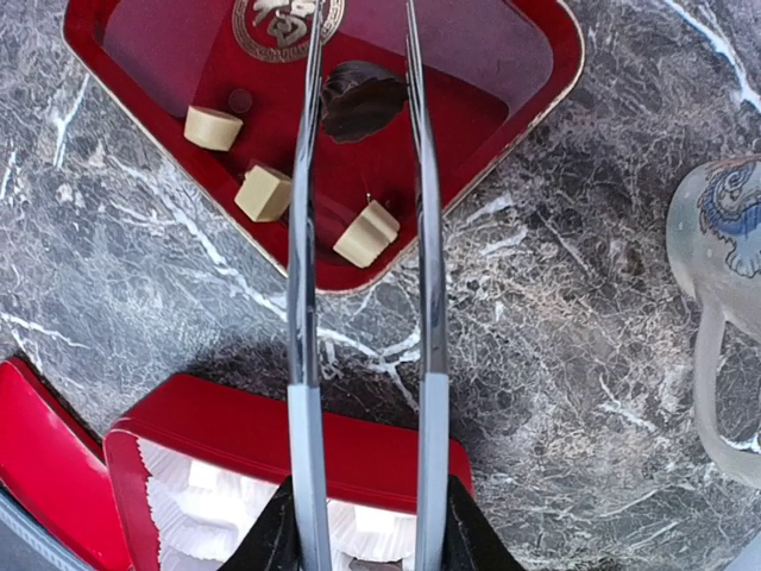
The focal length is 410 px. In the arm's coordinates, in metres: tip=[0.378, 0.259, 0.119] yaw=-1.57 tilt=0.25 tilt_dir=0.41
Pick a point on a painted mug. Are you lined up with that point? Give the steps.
Painted mug: at (715, 213)
Spot straight below the gripper: (393, 348)
Gap right in the picture ~ 0.133 m
Gap up in the picture ~ 0.073 m
Picture right, in the arm's axes = (cos(yaw), sin(yaw)) = (cos(-1.57), sin(-1.57)) = (0.001, -1.000)
Picture up, in the arm's axes = (-sin(yaw), cos(yaw)) = (1.000, 0.001)
Move = gap right * picture right + gap up * picture up = 0.133 * (0.001, -1.000) + 0.073 * (1.000, 0.001) = (0.073, -0.133) m
Target = tip + move = (0.378, 0.259) + (0.073, -0.133) = (0.451, 0.126) m
Length of the move = sqrt(0.073**2 + (-0.133)**2) = 0.152 m
Lined up (within 0.02 m)? 0.152 >= 0.02, so no
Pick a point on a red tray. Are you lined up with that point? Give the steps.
Red tray: at (505, 60)
Spot straight below the gripper: (393, 348)
Gap right in the picture ~ 0.050 m
Gap up in the picture ~ 0.135 m
Picture right, in the arm's axes = (cos(yaw), sin(yaw)) = (cos(-1.57), sin(-1.57)) = (0.001, -1.000)
Picture up, in the arm's axes = (-sin(yaw), cos(yaw)) = (1.000, 0.001)
Move = gap right * picture right + gap up * picture up = 0.050 * (0.001, -1.000) + 0.135 * (1.000, 0.001) = (0.135, -0.050) m
Target = tip + move = (0.378, 0.259) + (0.135, -0.050) = (0.513, 0.209) m
Length of the move = sqrt(0.135**2 + (-0.050)**2) = 0.144 m
Lined up (within 0.02 m)? 0.144 >= 0.02, so no
